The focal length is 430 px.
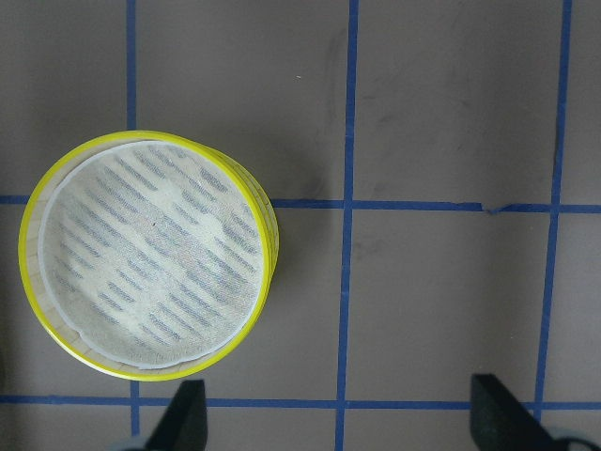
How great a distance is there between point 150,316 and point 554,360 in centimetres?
46.0

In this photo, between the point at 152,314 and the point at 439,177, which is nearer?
the point at 152,314

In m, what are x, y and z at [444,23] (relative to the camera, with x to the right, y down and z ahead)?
(0.151, -0.217, 0.472)

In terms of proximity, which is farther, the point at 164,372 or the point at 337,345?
the point at 337,345

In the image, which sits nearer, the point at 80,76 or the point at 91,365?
the point at 91,365

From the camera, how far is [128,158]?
15.53 inches

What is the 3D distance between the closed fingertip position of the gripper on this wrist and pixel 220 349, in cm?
25.1

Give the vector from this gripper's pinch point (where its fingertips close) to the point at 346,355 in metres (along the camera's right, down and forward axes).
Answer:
(0.036, 0.096, 0.350)

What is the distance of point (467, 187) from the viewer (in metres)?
0.491

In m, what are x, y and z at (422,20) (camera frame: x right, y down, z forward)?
(0.126, -0.220, 0.471)

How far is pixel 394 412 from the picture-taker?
1.700 ft

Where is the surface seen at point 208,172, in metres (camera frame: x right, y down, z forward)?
(-0.089, -0.046, 0.399)

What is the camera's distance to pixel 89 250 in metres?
0.406

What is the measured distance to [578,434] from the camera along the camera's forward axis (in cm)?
52.4

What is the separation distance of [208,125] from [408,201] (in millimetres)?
239

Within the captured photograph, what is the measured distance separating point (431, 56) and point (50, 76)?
418 millimetres

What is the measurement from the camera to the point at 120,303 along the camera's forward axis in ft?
1.351

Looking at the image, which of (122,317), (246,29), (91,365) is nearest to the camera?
(91,365)

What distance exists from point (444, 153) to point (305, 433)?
0.367 m

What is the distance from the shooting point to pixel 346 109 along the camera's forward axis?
0.480 m

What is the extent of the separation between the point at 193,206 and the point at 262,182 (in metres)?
0.104

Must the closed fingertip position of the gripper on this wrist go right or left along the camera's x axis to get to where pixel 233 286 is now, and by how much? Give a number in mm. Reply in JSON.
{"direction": "left", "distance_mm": 80}

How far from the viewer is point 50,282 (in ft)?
1.297

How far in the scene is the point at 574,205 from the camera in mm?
494

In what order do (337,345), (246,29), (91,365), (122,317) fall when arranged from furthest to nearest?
(337,345) > (246,29) > (122,317) > (91,365)

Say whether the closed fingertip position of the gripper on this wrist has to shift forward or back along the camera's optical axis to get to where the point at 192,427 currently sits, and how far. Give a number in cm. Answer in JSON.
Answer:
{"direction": "back", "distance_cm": 3.0}

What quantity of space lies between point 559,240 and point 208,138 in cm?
41.6
